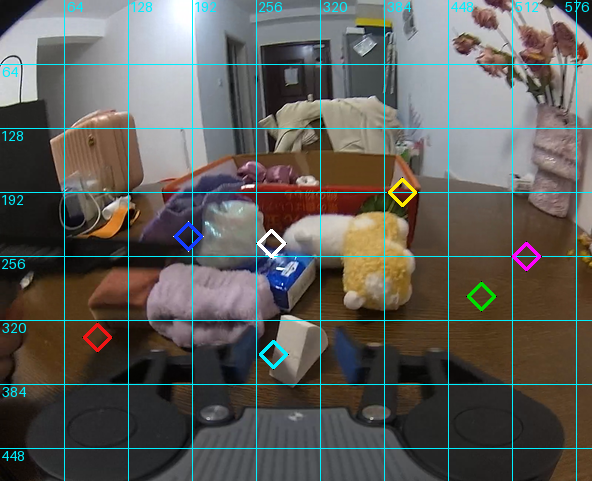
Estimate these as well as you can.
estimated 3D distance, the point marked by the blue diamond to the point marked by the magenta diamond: 15.8 inches.
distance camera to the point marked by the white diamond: 12.7 inches.
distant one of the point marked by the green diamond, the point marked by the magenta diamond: The point marked by the magenta diamond.
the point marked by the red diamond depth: 7.9 inches.
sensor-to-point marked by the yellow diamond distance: 10.6 inches.
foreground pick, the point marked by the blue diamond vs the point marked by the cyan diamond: The point marked by the cyan diamond.
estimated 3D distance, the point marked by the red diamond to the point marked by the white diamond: 8.6 inches.
